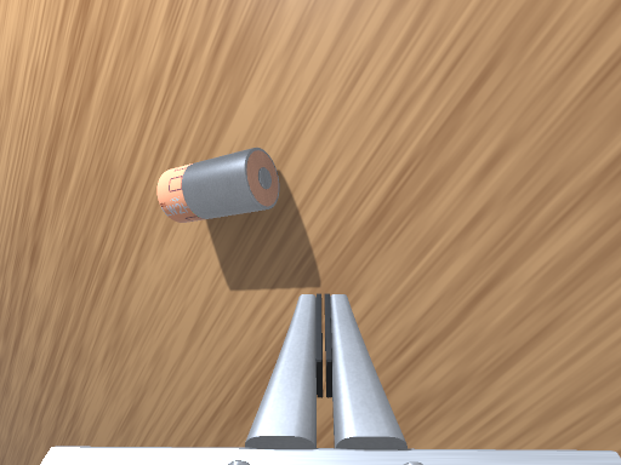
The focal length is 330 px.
Which of the battery near (220, 187) and the point at (218, 302) is at the front, depth-wise?
battery near (220, 187)
Which is closer to the camera if you compare the point at (410, 124) and the point at (252, 260)?
point at (410, 124)
For this image, determine the depth of the point at (463, 374). Give it in cm. Leave out the unit.
17.0
